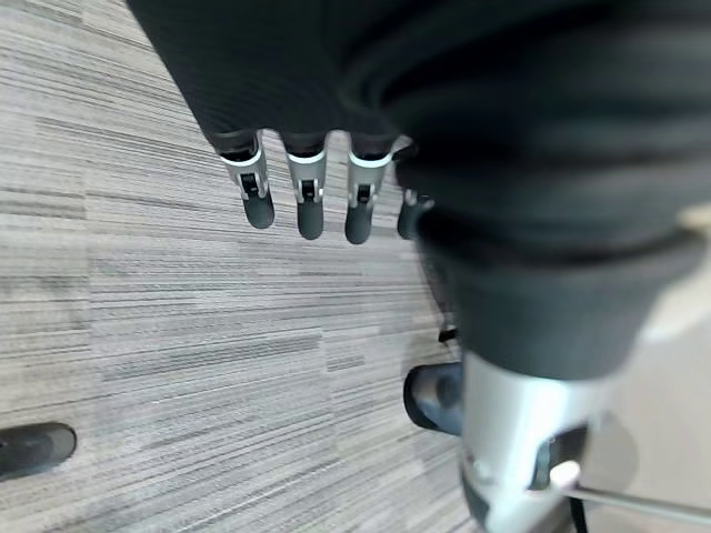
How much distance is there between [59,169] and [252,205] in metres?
0.541

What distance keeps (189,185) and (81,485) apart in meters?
0.478

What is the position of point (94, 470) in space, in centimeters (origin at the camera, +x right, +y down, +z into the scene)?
(-36.4, 25.0, 47.4)

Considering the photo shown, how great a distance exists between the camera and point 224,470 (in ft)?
1.883

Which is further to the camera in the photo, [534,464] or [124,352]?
[124,352]

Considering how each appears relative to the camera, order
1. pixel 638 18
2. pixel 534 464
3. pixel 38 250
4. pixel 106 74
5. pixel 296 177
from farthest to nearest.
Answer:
pixel 106 74 > pixel 38 250 > pixel 296 177 > pixel 534 464 > pixel 638 18

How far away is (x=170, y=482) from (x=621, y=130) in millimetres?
659

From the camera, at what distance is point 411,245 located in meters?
0.989

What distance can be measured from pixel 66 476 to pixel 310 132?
0.594 metres

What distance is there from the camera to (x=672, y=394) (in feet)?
3.781

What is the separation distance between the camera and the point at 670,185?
0.047 meters

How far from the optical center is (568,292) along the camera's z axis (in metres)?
0.056

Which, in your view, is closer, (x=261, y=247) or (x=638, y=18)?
(x=638, y=18)

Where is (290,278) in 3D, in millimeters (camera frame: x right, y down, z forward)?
(-149, -18, 718)

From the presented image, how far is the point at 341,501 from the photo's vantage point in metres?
0.695

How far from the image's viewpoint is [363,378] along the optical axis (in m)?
0.788

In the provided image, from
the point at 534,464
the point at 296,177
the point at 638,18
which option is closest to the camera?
the point at 638,18

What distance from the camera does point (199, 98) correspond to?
0.273 ft

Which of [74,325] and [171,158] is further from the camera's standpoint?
[171,158]

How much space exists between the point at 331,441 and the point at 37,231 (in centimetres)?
59.7

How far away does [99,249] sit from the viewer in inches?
20.74

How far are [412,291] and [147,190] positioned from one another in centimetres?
64.3

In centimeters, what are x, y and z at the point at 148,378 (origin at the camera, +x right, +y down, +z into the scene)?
(-32.7, 14.0, 53.3)
